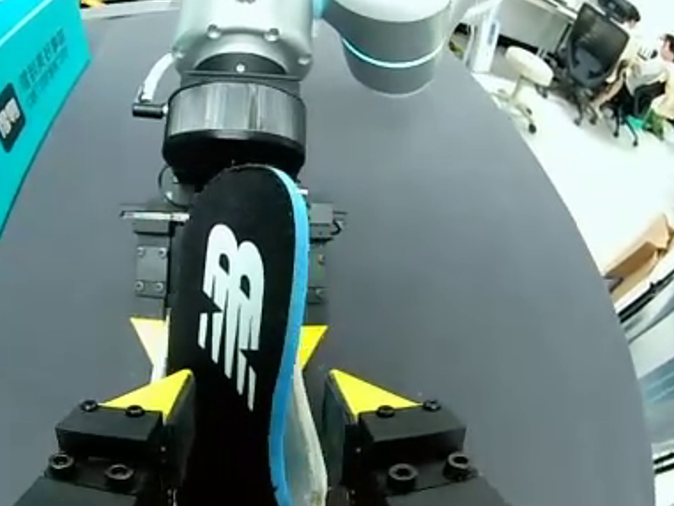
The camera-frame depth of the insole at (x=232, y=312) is 11.0 cm.
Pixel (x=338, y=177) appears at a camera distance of 36.9 cm.
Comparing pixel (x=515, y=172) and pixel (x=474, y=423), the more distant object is pixel (x=515, y=172).
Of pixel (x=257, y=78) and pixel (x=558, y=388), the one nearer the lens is pixel (x=257, y=78).
